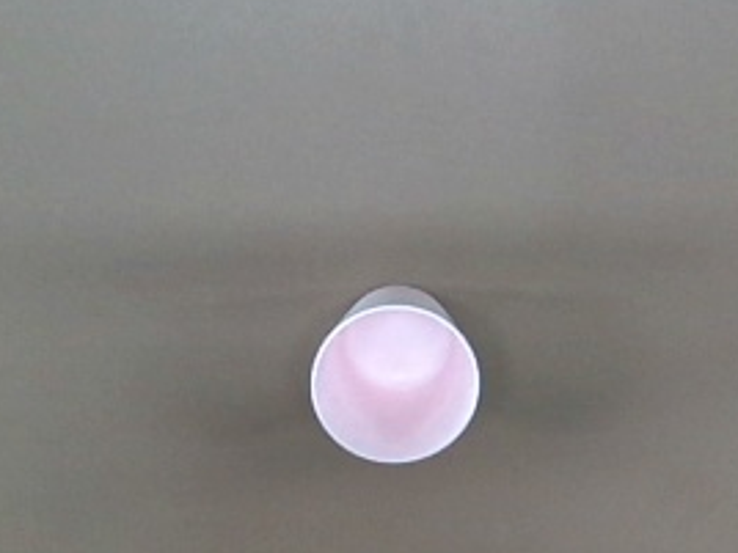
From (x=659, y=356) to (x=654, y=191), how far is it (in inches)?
3.55

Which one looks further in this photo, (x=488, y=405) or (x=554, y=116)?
(x=488, y=405)

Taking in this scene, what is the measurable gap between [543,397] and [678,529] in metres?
0.112

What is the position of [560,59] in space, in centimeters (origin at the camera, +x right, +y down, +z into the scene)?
(9.6, -10.9, 53.1)

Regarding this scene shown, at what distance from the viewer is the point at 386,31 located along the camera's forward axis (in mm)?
530

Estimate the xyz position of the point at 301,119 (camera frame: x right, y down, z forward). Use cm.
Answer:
(-3.3, -7.8, 54.2)

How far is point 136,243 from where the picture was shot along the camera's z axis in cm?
55.9

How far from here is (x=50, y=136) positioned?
54.8 cm

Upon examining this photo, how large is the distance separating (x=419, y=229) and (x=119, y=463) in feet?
0.675

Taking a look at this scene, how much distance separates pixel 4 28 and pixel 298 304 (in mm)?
195

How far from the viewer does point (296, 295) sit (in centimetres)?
56.3

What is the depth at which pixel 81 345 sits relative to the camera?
1.877 ft

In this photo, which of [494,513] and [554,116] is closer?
[554,116]

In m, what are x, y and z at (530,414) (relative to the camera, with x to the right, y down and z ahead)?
(0.088, 0.075, 0.574)

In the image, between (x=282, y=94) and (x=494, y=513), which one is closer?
(x=282, y=94)

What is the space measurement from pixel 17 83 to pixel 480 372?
0.900 ft

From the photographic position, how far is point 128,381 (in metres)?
0.576

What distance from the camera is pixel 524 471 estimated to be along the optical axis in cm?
58.1

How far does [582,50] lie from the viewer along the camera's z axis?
1.736 ft

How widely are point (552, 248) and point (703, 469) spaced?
0.504 feet

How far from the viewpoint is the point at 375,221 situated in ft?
1.813
